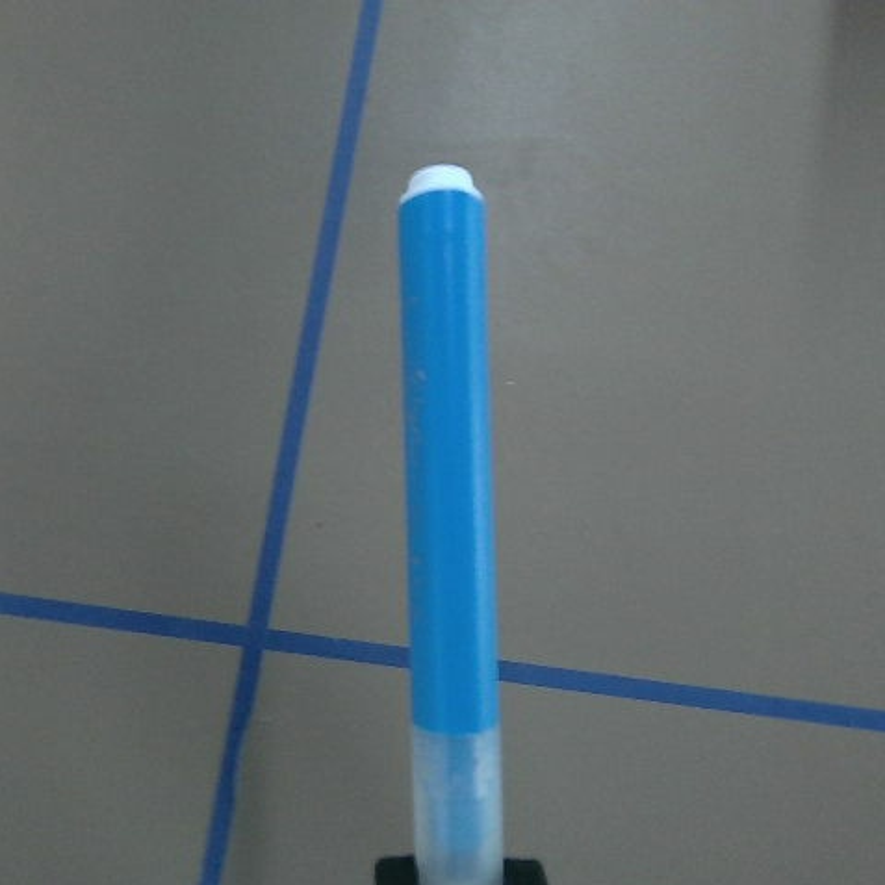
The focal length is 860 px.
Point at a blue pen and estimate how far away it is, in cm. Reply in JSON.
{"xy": [444, 214], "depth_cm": 14.3}
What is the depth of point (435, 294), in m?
0.143
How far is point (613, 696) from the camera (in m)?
0.425
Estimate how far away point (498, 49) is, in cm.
45.3
